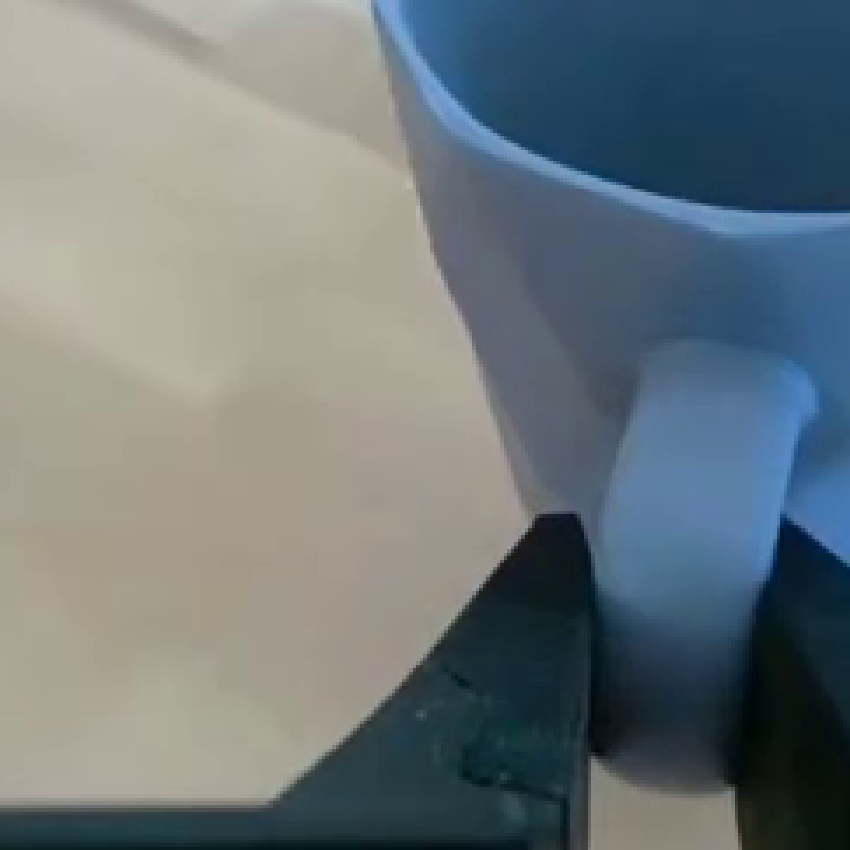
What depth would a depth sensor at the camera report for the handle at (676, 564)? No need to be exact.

9 centimetres

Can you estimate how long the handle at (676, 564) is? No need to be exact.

4 centimetres

